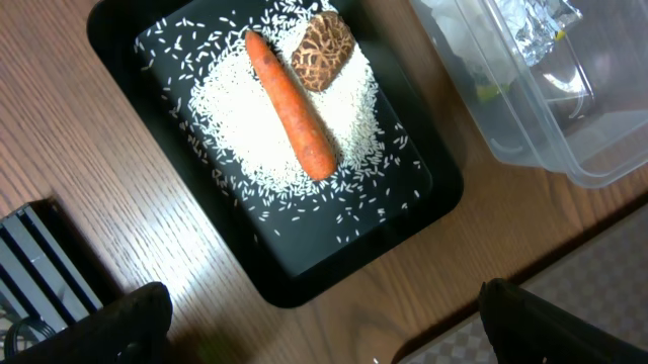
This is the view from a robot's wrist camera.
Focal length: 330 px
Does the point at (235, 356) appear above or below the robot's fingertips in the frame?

below

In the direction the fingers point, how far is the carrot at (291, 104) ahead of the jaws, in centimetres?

19.3cm

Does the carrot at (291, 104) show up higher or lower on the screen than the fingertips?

higher

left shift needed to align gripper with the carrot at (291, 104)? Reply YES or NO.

YES

